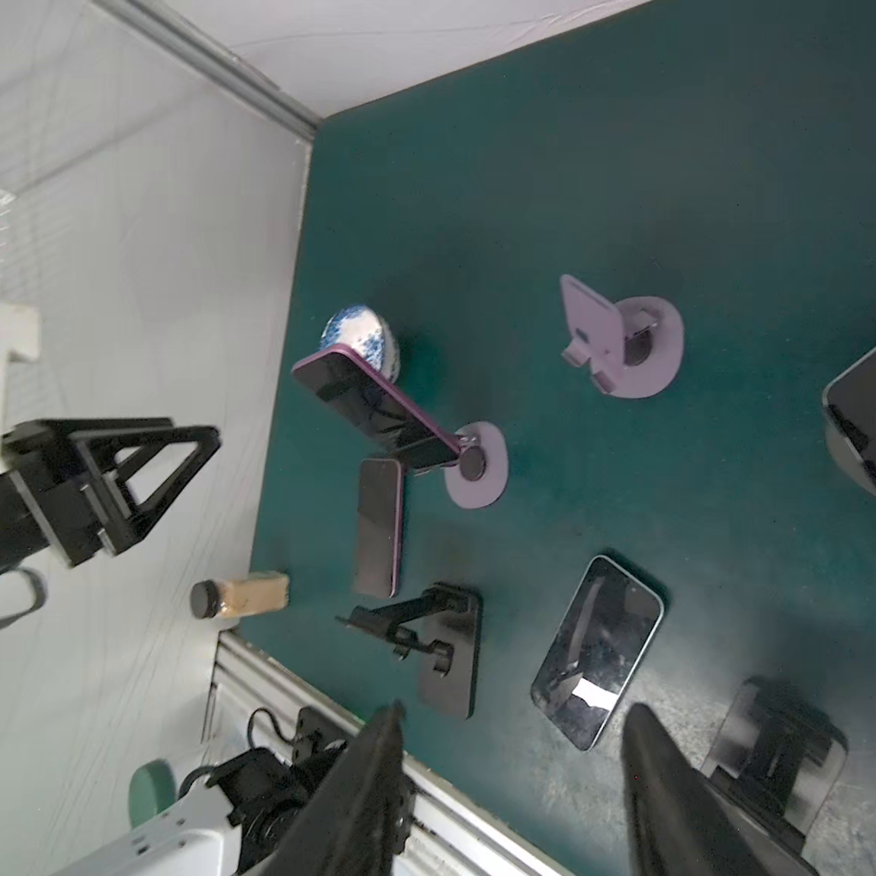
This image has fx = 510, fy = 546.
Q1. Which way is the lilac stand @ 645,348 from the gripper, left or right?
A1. right

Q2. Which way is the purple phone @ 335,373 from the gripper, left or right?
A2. left

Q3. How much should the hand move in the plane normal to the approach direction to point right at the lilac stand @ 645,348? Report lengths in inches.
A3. right: 4.7 inches, down: 1.5 inches

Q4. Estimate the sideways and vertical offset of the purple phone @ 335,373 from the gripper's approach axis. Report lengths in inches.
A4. left: 5.2 inches, down: 1.7 inches

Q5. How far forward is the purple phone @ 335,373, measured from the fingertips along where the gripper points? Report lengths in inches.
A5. 12.4 inches

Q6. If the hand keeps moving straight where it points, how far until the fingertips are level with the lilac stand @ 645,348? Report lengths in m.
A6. 0.369 metres

